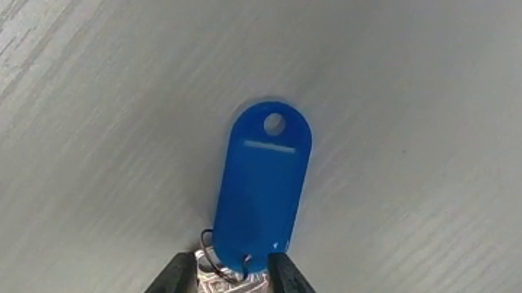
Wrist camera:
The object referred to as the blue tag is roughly 5 cm long.
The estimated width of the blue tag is 2 cm.
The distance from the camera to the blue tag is 15 cm.
